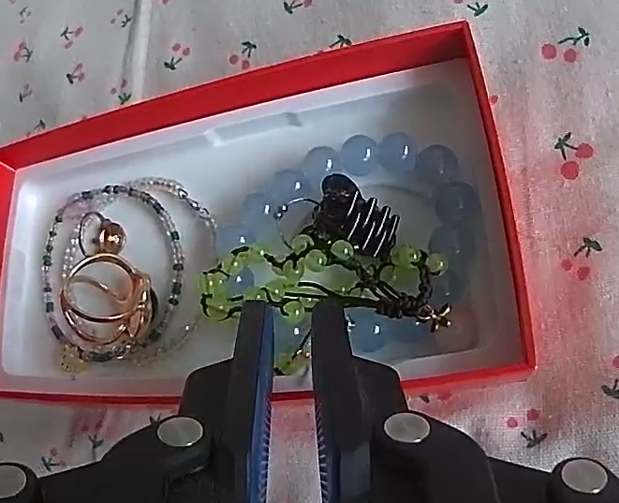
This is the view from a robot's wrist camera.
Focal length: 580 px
Along the viewing direction, how far away is pixel (400, 281)? Tell me briefly.
Answer:
Around 0.161 m.
dist pixel (343, 132) to pixel (331, 403)? Tell me briefly.
Answer:
roughly 0.115 m
Estimate the camera's range to pixel (151, 273). Answer in a sentence.
Answer:
That's 0.202 m.
Would you say pixel (343, 132) is behind pixel (108, 435), depth-wise, from the camera's view? Write 1 for yes and 0 for no.
Answer:
0
Tell me the distance from the viewpoint to pixel (231, 273). Answer in a sentence.
Answer:
The depth is 0.172 m.
Say whether pixel (188, 103) sits closer to the lens than pixel (331, 403) does. Write 1 for yes and 0 for no.
Answer:
0
Pixel (188, 103) is how far from pixel (151, 273)? Tell me briefly.
Answer:
Somewhere around 0.062 m.
need distance pixel (400, 281) to pixel (108, 435)
Answer in a sentence.
Answer:
The distance is about 0.149 m.
